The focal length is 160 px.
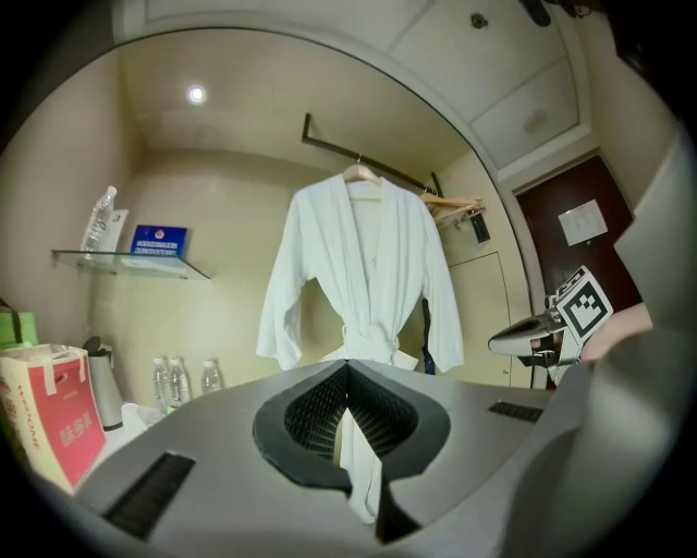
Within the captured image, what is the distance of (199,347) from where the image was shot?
0.418 metres

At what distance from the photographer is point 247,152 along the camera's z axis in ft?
2.084

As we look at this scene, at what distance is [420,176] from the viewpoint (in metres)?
0.902

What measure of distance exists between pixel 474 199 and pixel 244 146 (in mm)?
1079

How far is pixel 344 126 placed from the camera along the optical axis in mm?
594

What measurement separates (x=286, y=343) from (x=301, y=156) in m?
0.878

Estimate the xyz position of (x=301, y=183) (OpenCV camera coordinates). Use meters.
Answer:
(-0.233, -0.474, 0.744)

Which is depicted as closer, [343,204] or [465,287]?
[343,204]

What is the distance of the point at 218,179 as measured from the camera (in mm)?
557

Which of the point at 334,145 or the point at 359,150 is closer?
the point at 334,145

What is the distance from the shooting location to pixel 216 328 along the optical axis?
0.460m

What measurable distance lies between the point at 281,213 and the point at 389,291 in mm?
562

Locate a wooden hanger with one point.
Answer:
[362, 176]

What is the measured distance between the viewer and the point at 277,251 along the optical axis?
2.037 feet

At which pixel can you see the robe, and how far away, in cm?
(359, 273), 44.8 cm

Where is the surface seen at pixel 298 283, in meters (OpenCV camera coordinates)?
(-0.131, 0.017, 0.431)

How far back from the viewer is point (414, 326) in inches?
33.99

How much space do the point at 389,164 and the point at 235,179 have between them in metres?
0.806

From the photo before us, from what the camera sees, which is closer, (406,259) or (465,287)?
(406,259)
